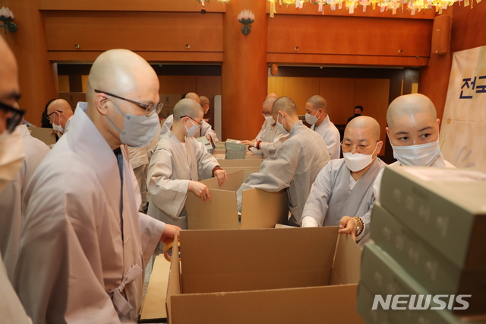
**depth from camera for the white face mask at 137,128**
108.5 cm

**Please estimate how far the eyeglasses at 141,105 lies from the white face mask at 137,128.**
6.1 cm

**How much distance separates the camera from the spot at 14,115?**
65.4 cm

